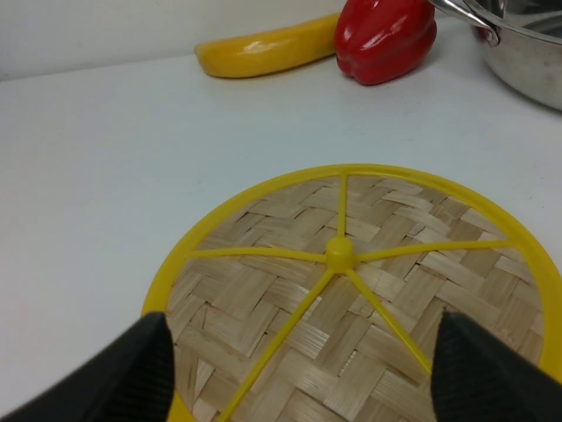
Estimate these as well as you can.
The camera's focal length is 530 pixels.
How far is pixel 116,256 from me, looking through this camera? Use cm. 32.4
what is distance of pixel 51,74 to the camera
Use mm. 524
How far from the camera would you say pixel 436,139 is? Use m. 0.376
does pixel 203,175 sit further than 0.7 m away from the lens no
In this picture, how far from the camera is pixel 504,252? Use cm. 28.0
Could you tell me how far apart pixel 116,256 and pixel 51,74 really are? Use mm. 284
